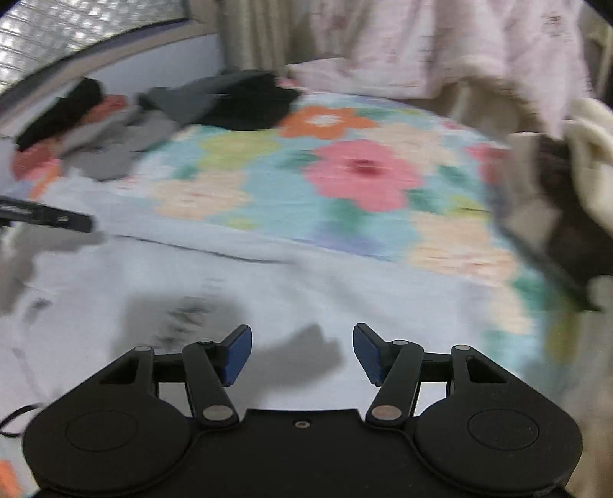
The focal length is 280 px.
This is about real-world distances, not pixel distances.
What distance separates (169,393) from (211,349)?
124 millimetres

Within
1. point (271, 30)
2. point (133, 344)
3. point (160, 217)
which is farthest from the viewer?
point (271, 30)

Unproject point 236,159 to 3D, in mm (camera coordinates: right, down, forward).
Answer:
(-96, -158, 398)

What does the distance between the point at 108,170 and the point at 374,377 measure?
50.3 centimetres

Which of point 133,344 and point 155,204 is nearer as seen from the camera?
point 133,344

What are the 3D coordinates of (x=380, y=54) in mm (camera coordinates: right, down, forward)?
(190, -503, 523)

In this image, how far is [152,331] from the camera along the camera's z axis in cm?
21.8

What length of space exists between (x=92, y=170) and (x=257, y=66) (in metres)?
0.934

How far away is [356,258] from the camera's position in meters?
0.272

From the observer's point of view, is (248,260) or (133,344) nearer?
(133,344)

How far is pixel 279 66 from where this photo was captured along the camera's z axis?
108.6 cm

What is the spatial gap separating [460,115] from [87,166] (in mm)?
945

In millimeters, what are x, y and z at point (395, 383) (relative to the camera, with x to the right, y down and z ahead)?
(25, 32, 69)

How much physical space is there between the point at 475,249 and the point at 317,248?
0.599ft

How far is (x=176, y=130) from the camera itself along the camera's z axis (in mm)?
475

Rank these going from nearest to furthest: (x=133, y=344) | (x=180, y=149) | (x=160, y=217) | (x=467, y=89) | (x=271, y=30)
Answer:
(x=133, y=344) → (x=160, y=217) → (x=180, y=149) → (x=467, y=89) → (x=271, y=30)

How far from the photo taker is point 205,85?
0.590 m

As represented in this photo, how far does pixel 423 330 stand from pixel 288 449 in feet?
0.675

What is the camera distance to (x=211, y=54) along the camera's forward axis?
1.031 m

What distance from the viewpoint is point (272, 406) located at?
0.604ft

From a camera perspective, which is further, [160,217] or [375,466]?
[160,217]

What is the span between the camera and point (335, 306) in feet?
0.767

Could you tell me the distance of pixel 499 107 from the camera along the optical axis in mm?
557
